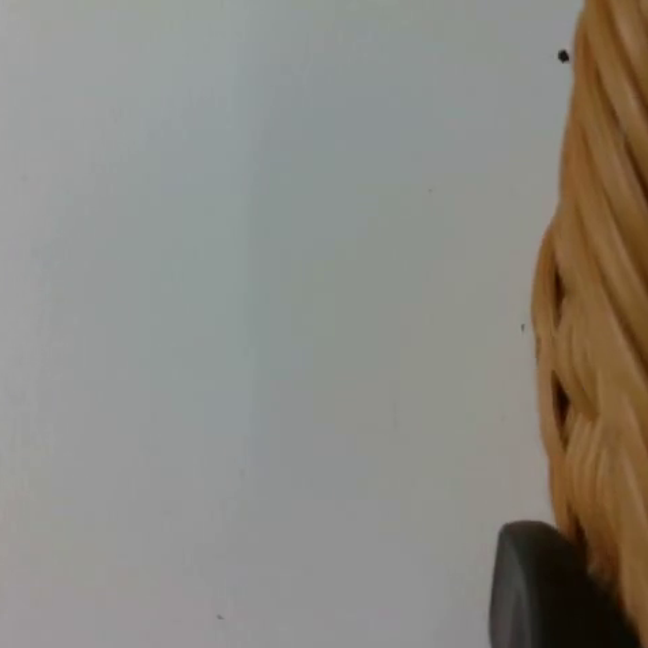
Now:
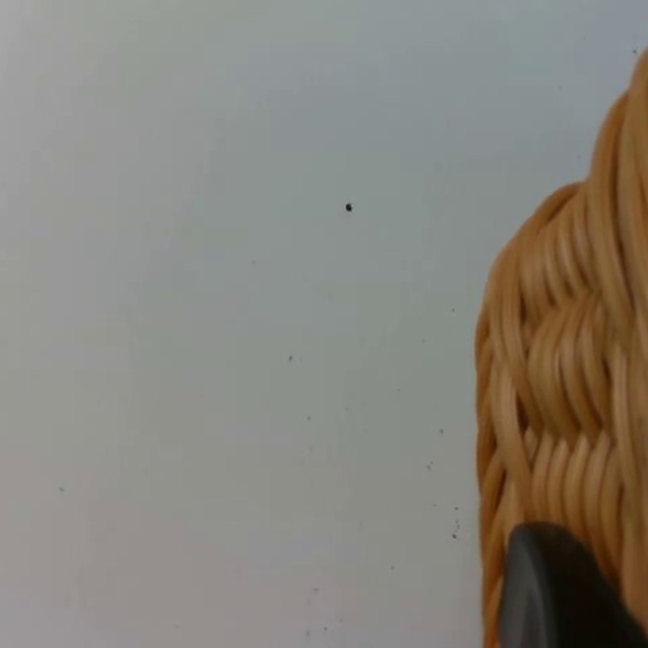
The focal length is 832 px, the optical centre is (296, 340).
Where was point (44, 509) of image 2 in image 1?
[231, 610]
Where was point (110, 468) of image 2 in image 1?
[310, 527]
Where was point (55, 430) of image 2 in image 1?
[218, 491]
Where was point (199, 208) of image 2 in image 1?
[346, 99]
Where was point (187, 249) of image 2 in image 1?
[343, 168]
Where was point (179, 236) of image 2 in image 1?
[326, 151]
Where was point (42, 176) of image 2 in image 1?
[107, 118]
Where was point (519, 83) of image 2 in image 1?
out of view
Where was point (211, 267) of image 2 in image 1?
[386, 185]
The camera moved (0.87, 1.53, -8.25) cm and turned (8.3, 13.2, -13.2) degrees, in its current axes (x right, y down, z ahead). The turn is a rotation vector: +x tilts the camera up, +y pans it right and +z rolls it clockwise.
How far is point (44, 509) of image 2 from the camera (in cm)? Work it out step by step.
Same point in image 1: (231, 610)
Lens distortion: small
With the camera's turn undone = (231, 610) rotated by (-8.3, -13.2, 13.2) degrees = (-62, 722)
Parallax in y = 722 - 509 = 213 px
Pixels from centre = 722 - 340 = 382 px
Depth = (focal length × move down - pixels from centre × move ahead) / parallax = (832 × 1.53 - 382 × (-8.25)) / 213 = (1272.96 - (-3151.5)) / 213 = 4424.46 / 213 = 20.8 cm
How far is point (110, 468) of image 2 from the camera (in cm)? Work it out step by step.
Same point in image 1: (310, 527)
Lens distortion: small
With the camera's turn undone = (310, 527) rotated by (-8.3, -13.2, 13.2) degrees = (51, 641)
Parallax in y = 641 - 468 = 173 px
Pixels from centre = 641 - 340 = 301 px
Depth = (focal length × move down - pixels from centre × move ahead) / parallax = (832 × 1.53 - 301 × (-8.25)) / 173 = (1272.96 - (-2483.25)) / 173 = 3756.21 / 173 = 21.7 cm
